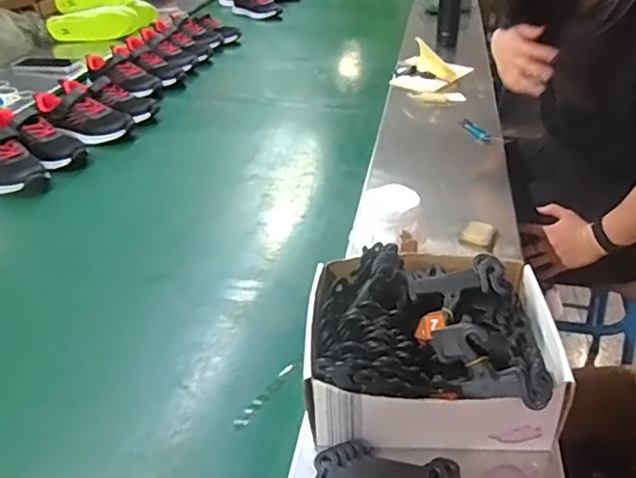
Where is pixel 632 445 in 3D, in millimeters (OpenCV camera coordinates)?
(528, 346, 977)

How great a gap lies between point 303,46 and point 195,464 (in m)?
1.435

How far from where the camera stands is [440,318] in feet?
1.783

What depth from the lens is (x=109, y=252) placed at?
2.866ft

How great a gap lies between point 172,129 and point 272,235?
49.2 cm

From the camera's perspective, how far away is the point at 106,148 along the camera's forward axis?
3.898 feet

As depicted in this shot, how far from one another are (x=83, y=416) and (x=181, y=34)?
1.269m

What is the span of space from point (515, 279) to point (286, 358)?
267 mm

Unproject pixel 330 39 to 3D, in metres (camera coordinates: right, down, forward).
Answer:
(0.040, -0.648, 1.875)

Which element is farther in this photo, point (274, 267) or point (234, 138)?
point (234, 138)

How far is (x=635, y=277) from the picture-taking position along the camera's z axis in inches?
41.56

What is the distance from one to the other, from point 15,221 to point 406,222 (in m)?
0.610

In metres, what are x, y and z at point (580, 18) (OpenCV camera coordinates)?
(0.390, -0.327, 0.839)

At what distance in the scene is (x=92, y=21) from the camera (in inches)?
67.62

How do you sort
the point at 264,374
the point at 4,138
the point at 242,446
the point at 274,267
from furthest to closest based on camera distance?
the point at 4,138, the point at 274,267, the point at 264,374, the point at 242,446

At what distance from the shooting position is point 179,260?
874 mm

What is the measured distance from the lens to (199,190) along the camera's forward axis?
105.5 centimetres

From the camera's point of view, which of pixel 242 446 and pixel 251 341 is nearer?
pixel 242 446

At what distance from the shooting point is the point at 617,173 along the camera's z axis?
3.037 ft

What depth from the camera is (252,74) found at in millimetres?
1623

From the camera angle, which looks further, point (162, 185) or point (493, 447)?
point (162, 185)

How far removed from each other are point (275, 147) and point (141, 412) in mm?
650

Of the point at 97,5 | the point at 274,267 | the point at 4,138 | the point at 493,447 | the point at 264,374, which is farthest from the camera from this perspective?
the point at 97,5
